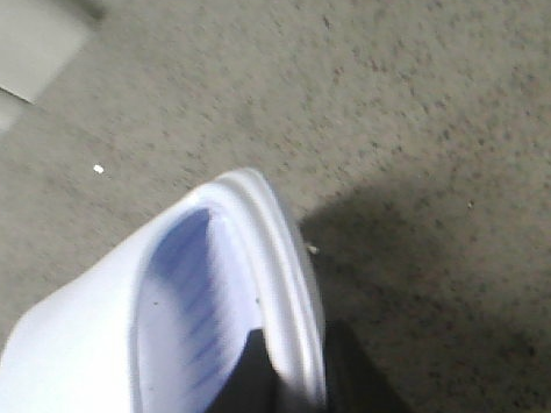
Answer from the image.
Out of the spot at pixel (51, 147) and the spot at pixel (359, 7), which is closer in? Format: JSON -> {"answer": "spot at pixel (359, 7)"}
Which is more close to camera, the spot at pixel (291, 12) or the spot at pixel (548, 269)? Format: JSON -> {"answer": "spot at pixel (548, 269)"}
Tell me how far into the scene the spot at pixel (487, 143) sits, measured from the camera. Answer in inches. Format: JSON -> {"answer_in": 8.0}
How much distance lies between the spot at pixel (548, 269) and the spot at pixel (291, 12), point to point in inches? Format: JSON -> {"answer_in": 7.8}
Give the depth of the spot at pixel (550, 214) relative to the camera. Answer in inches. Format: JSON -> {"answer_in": 7.1}
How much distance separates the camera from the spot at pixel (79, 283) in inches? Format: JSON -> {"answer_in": 6.3}
